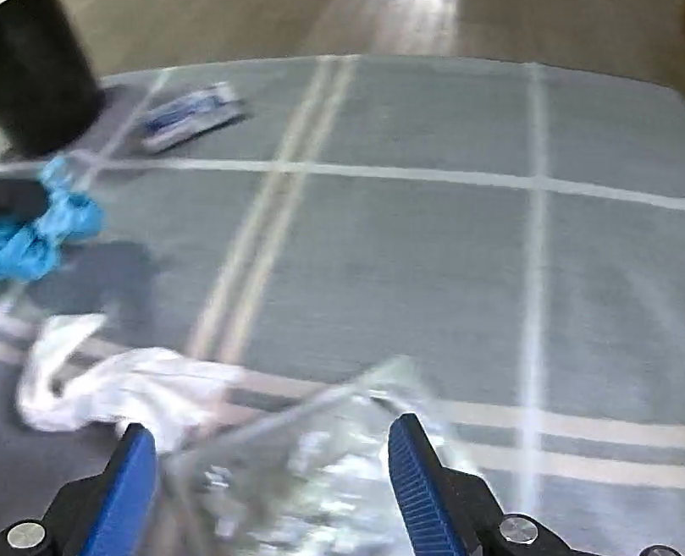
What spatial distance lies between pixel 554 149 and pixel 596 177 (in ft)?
0.088

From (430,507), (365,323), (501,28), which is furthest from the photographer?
(501,28)

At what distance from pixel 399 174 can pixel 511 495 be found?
0.510 feet

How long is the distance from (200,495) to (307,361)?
0.064 m

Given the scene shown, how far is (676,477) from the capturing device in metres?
0.147

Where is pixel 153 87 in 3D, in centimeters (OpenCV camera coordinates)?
(-12.7, -13.4, 32.9)

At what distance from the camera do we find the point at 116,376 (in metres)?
0.183

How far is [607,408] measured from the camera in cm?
16.8

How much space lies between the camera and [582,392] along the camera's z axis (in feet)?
0.567

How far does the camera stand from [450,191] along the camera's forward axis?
0.783ft

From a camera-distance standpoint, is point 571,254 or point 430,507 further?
point 571,254

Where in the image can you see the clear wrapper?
[308,506]

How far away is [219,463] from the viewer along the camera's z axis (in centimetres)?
16.9

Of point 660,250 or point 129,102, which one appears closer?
point 660,250

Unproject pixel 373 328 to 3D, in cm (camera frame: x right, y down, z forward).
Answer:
(1.2, 1.9, 20.1)

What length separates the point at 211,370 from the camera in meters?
0.196

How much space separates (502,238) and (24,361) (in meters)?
0.222

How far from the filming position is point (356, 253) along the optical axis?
224 mm
